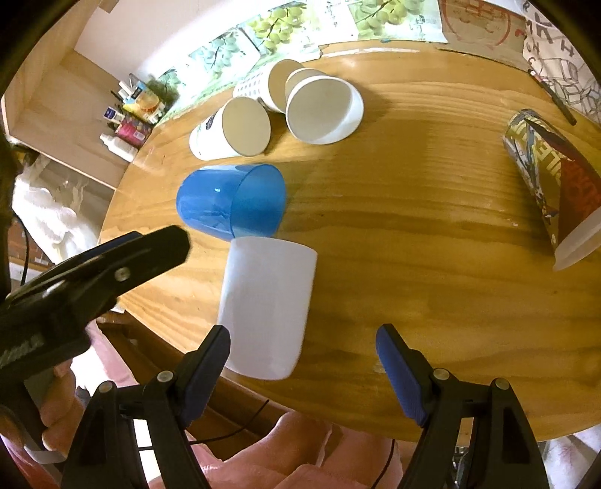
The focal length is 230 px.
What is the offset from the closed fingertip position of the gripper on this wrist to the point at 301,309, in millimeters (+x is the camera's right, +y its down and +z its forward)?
(-3, -8, 18)

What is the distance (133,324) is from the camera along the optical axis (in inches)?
55.53

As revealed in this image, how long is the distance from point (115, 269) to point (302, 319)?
114 mm

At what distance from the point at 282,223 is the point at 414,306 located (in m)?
0.130

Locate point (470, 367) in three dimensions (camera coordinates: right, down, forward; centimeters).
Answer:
(11.6, 7.1, 11.9)

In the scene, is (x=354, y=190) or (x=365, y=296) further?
(x=354, y=190)

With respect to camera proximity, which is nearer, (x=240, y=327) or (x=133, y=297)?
(x=240, y=327)

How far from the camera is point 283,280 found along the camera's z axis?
0.139 m

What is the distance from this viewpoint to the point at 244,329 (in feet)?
0.447

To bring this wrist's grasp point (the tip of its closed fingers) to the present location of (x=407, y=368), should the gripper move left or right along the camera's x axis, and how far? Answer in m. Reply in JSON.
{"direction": "right", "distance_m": 0.039}

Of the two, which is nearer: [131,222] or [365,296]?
[365,296]

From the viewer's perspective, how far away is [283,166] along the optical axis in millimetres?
220

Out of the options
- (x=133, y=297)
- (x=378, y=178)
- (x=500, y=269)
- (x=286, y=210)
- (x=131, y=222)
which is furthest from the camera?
(x=131, y=222)

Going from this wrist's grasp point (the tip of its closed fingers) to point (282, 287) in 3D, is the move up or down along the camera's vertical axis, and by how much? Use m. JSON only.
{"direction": "up", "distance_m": 0.023}

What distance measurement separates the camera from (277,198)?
0.193 meters

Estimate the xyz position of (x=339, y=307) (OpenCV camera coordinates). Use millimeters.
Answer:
(26, 31, 168)

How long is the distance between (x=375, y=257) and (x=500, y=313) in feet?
0.351

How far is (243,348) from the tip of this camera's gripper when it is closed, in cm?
4.2

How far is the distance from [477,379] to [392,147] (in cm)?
20.2

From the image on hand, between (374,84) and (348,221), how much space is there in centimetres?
18.8

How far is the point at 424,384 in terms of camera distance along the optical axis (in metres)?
0.067

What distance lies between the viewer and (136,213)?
34.8 cm

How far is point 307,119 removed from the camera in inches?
7.11

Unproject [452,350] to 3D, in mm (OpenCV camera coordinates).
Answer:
(103, 59, 128)

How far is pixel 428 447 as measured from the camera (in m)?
0.041

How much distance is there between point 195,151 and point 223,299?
200mm

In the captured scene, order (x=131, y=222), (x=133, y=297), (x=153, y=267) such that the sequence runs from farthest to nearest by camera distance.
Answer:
1. (x=131, y=222)
2. (x=133, y=297)
3. (x=153, y=267)
